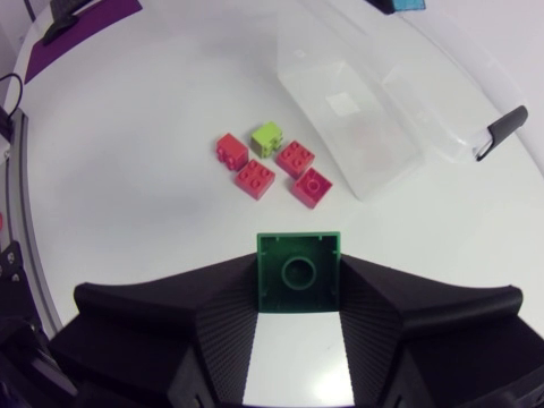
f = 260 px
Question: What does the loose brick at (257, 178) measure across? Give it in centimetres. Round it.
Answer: 3

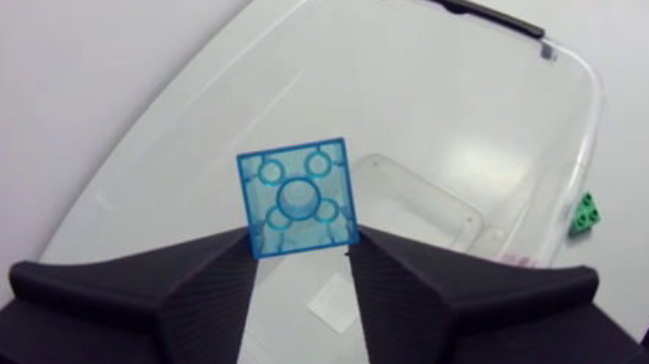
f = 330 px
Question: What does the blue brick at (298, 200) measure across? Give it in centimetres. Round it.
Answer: 3

